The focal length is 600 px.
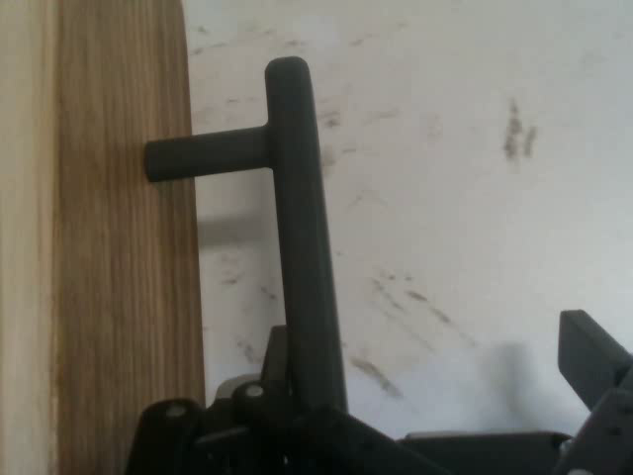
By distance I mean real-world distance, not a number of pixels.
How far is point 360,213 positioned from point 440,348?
2.49 inches

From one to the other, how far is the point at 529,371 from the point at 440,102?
11.6cm

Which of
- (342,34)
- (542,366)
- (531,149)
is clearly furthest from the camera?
(342,34)

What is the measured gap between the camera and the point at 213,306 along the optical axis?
0.808 ft

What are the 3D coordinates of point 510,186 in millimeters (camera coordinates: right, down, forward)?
(78, -20, 243)

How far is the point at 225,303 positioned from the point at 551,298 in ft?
0.421

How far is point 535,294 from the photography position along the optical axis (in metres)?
0.231

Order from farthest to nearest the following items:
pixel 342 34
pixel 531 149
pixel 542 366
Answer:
pixel 342 34
pixel 531 149
pixel 542 366

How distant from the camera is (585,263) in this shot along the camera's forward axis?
0.760ft

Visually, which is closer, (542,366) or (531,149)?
(542,366)

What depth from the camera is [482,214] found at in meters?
0.242

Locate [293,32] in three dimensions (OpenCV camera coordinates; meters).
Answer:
(-0.011, -0.094, 0.276)

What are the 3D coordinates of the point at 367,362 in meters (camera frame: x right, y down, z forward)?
(0.019, 0.049, 0.232)

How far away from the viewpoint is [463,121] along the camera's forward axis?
253 millimetres

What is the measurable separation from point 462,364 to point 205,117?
153 mm

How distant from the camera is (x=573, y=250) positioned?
233mm

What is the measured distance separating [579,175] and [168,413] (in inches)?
7.51

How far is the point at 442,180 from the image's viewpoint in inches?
9.75

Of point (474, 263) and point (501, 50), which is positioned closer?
point (474, 263)

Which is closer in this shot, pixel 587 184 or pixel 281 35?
pixel 587 184

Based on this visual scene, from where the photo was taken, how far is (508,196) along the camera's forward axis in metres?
0.242

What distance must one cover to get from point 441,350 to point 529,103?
0.360 feet

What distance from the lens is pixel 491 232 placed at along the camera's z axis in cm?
23.9
